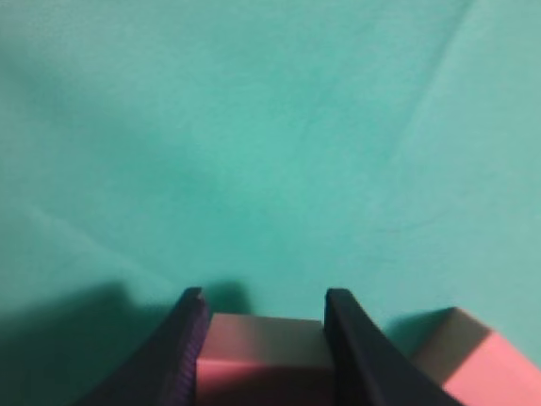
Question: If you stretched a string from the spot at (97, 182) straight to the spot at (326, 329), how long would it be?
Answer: I get 9.9 cm.

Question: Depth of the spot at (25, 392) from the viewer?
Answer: That's 16.9 cm.

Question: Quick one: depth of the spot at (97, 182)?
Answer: I'd estimate 16.7 cm.

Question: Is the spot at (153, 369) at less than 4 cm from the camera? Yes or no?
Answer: no

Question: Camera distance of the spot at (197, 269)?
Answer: That's 16.5 cm.

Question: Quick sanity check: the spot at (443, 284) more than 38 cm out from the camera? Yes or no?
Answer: no

